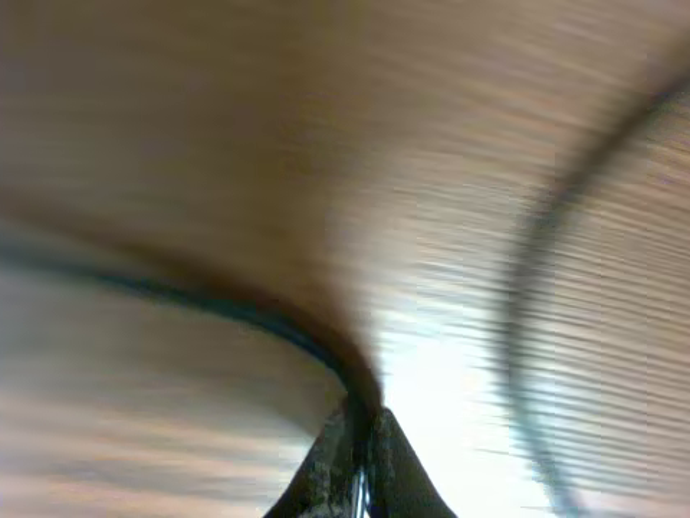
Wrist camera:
In terms of depth, which comes first from the camera: point (545, 325) or point (22, 118)? Answer: Point (22, 118).
Camera distance of point (419, 492)? Answer: 6.0 cm.
What's the depth of point (43, 302) in this frame? Answer: 8.2 cm.
Can you tell how far point (132, 215) is from the camera? Answer: 7.9 cm.
Roughly how far is point (545, 325) from point (132, 215) in the actual scene? Answer: 8.1 cm.
how far away is point (22, 118) from point (419, 492) Answer: 7.9 cm.
how far is it point (539, 105) to point (357, 61) Answer: 3.3 cm.
